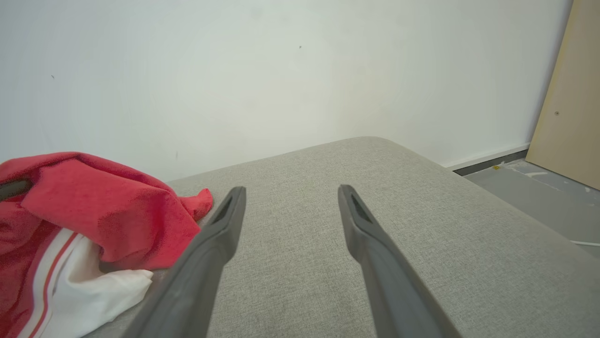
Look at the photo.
Is the wall located at [234, 71] more in the foreground than the surface at [344, 105]? (yes/no)
yes
which one closer to camera, the surface at [333, 62] or the surface at [245, 257]? Reply in plain English.
Looking at the surface at [333, 62] and the surface at [245, 257], what sits nearer the lens is the surface at [245, 257].
In this picture, how far from the camera is the surface at [408, 51] in m? Reply in plain English.
The z-distance from the camera to the surface at [408, 51] is 0.64 m.
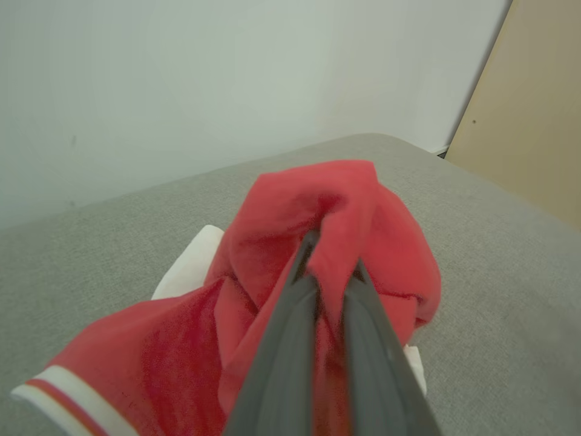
Is the surface at [244, 187] more in the foreground than the surface at [501, 353]? (yes/no)
no
which one closer to camera, the surface at [110, 290] or the surface at [269, 29]? Reply in plain English.
Looking at the surface at [110, 290] and the surface at [269, 29], what sits nearer the lens is the surface at [110, 290].
In this picture, how far from the camera is the surface at [487, 172] in m? Reply in plain English.
The z-distance from the camera to the surface at [487, 172] is 1.07 m.
